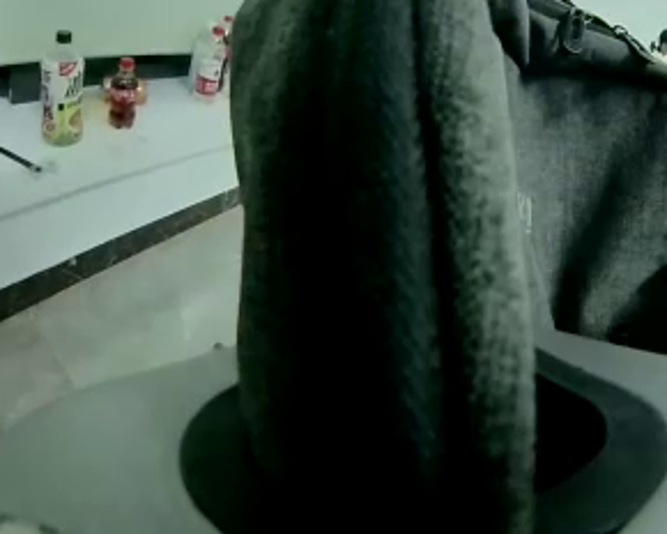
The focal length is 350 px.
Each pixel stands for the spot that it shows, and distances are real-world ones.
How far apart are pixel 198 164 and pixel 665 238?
107.6cm

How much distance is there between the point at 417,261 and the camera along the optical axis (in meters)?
0.06

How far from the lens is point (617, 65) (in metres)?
0.13

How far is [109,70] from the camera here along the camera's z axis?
780mm

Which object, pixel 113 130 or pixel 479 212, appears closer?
pixel 479 212

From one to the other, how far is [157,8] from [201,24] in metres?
0.16

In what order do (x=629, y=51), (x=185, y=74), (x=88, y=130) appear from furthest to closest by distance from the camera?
1. (x=185, y=74)
2. (x=88, y=130)
3. (x=629, y=51)

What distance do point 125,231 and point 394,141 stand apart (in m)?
1.06

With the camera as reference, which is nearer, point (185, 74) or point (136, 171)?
point (136, 171)

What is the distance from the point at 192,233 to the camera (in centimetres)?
117.2

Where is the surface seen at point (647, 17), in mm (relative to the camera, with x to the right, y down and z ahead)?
(2781, -2061, 1729)

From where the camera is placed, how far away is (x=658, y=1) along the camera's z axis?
1.59 metres

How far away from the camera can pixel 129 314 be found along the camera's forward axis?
95.0cm

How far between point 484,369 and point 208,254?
3.846ft

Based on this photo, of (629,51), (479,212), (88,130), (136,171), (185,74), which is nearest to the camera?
(479,212)

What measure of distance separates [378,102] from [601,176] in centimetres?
16.9

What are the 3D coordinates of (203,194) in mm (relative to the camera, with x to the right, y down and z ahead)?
(-423, -215, 1109)

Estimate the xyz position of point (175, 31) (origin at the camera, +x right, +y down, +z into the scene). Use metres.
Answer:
(-0.489, -0.630, 0.829)

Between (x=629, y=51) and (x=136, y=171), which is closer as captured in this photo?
(x=629, y=51)

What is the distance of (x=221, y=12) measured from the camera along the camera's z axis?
2.895ft

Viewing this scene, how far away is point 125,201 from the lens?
86.6cm

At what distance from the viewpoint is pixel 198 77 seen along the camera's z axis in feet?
2.99

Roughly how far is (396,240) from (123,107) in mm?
903
